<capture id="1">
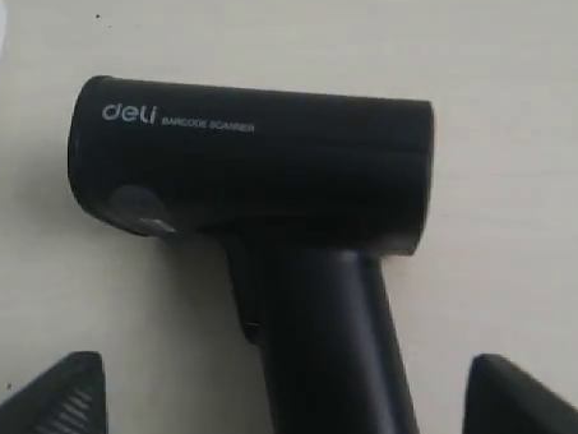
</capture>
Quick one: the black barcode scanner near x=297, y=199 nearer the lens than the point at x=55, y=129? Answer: Yes
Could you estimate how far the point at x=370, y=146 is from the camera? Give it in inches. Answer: 6.4
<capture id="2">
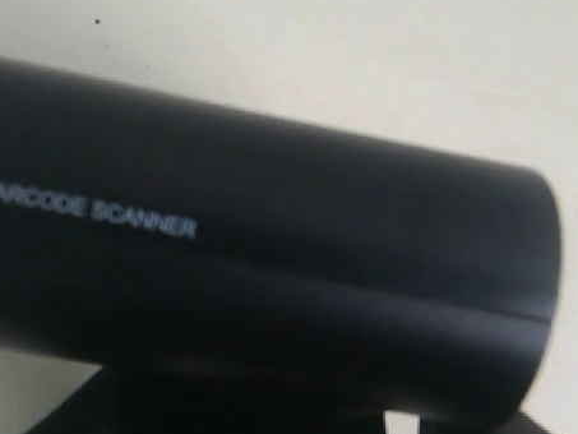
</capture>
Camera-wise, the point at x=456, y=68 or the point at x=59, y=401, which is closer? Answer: point at x=59, y=401
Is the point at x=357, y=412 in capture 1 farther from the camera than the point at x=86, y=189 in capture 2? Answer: Yes
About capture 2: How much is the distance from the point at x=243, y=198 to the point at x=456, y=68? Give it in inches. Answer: 5.8
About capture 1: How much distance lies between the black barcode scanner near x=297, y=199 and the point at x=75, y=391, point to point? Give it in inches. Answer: 3.2
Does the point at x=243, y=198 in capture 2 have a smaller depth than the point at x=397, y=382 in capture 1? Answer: Yes
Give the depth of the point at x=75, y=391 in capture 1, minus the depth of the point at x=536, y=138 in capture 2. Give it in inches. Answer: -3.9
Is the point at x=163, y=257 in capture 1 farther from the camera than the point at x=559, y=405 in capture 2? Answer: Yes
